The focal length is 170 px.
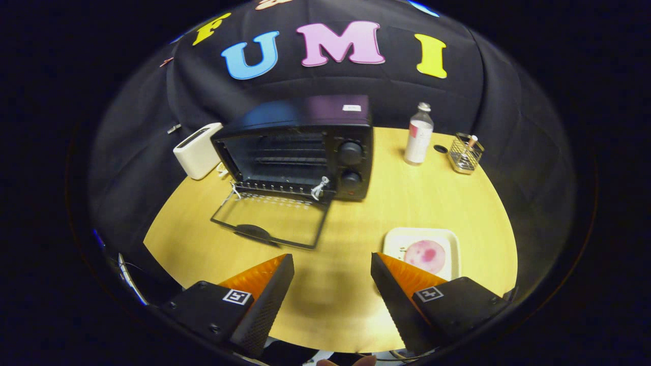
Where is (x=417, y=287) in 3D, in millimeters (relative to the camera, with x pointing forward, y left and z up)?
(75, -54, -70)

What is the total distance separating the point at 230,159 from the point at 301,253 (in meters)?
0.294

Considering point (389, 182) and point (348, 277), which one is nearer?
point (348, 277)

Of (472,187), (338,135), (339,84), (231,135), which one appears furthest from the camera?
(339,84)

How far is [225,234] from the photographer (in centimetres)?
32.5

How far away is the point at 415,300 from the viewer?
2.42 inches

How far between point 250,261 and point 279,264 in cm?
21.5

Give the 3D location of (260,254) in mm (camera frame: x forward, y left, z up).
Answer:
(286, 138, -148)

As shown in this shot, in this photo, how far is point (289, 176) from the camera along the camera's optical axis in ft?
1.373

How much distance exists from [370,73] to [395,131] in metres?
0.318

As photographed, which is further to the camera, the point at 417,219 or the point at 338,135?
the point at 417,219

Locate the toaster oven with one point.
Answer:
(300, 147)

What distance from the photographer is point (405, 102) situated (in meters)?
0.606

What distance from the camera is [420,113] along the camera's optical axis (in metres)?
0.328

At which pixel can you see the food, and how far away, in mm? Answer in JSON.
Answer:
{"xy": [426, 255], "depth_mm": 237}

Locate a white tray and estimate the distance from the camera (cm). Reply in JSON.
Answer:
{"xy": [394, 239], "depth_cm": 27.5}

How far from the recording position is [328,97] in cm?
34.2

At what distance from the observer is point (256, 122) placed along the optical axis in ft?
0.908

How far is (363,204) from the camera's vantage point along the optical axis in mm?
351

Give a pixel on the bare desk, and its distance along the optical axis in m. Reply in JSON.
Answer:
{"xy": [356, 213], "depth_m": 0.335}

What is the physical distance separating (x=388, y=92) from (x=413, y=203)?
58.8cm
